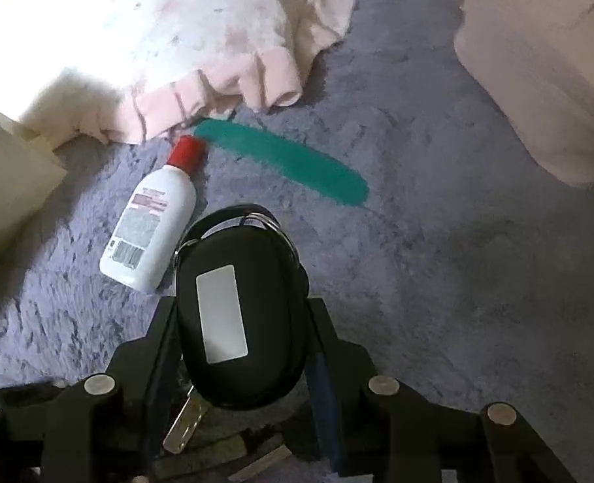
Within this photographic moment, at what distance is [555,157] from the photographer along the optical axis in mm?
216

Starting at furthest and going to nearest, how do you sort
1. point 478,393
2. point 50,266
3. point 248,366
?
1. point 50,266
2. point 478,393
3. point 248,366

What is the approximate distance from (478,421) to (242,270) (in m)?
0.073

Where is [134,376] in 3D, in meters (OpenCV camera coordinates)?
(-0.034, 0.030, 0.079)

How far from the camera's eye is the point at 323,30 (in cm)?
30.1

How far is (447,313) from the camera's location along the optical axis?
0.724ft

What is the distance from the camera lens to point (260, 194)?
0.277m

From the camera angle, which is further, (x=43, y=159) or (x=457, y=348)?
(x=43, y=159)

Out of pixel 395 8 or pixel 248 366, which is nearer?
pixel 248 366

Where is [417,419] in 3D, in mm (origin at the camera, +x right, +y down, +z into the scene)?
(24, 34, 69)

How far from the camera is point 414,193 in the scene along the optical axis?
0.250 meters

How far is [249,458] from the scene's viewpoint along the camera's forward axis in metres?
0.216

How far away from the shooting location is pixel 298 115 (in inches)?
11.44

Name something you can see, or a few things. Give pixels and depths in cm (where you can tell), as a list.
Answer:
- frilled pink pillow (181, 21): 30.0 cm
- long green comb (286, 166): 27.9 cm
- white label (227, 301): 10.7 cm
- pink cushion (577, 52)
- red cap (186, 154): 29.2 cm
- key blade (184, 420)

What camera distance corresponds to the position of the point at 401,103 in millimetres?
273

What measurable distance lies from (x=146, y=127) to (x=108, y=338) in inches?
7.35

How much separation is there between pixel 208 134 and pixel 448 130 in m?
0.182

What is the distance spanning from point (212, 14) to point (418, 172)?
212mm
